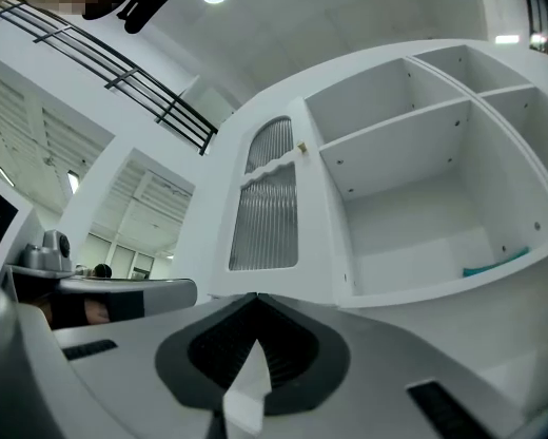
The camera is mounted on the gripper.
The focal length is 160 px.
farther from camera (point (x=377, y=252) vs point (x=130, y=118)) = point (x=130, y=118)
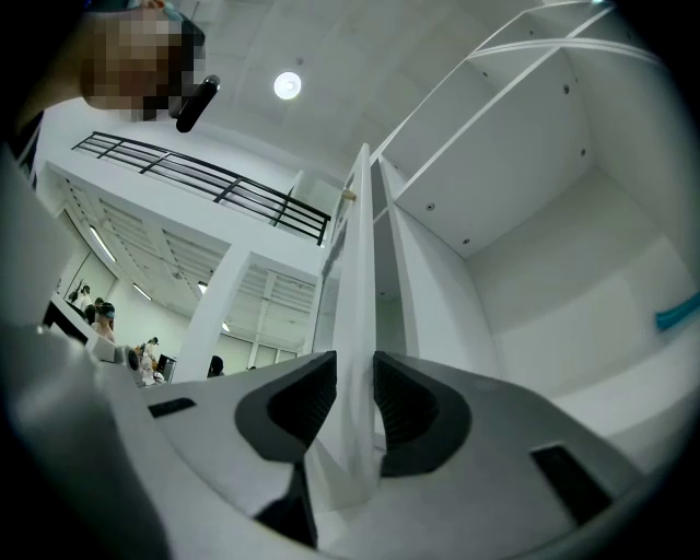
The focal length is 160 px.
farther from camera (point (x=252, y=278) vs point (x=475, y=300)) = point (x=252, y=278)
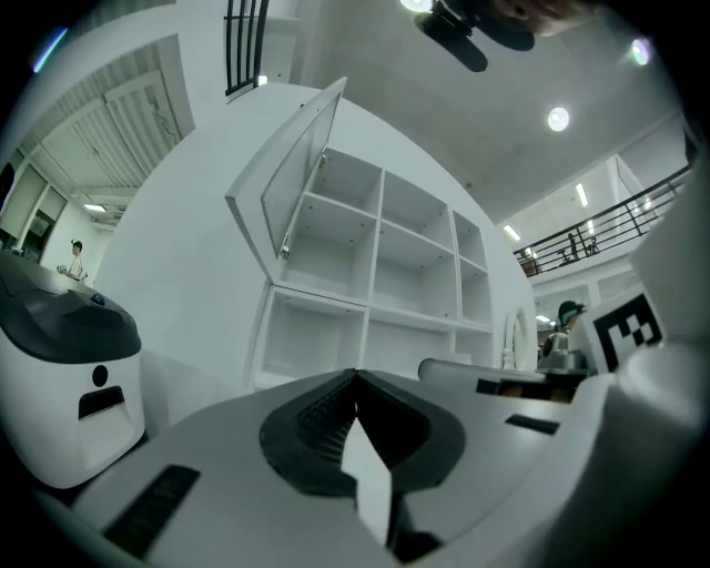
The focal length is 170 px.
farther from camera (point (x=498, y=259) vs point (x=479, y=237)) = point (x=498, y=259)
